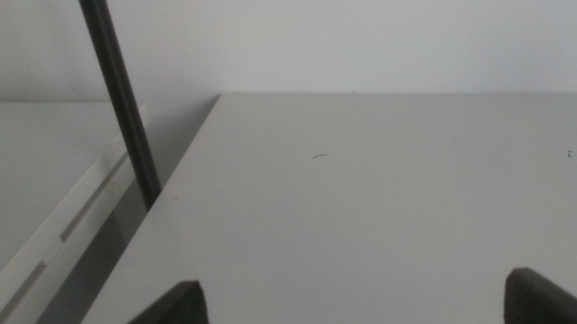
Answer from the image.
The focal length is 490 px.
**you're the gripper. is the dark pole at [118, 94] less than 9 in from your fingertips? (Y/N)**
N

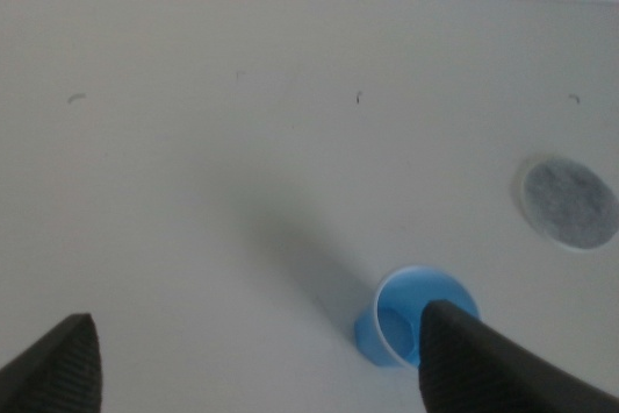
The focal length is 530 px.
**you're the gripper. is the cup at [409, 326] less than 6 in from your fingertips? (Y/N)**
N

